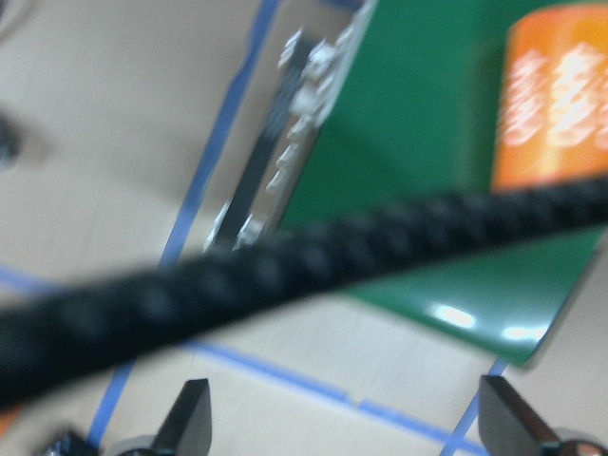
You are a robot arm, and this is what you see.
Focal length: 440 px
### wrist camera vertical offset from the tool axis to the orange cylinder @ (552,140)
In inches, please. Format: JSON Positive means down.
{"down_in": -3.7}

### In the direction the fingers point, how far is the orange cylinder @ (552,140) ahead of the jaws? In inches, please. Format: JSON
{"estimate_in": 2.1}

### Would you say the orange cylinder @ (552,140) is left or right of the gripper? Format: JSON
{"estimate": "right"}

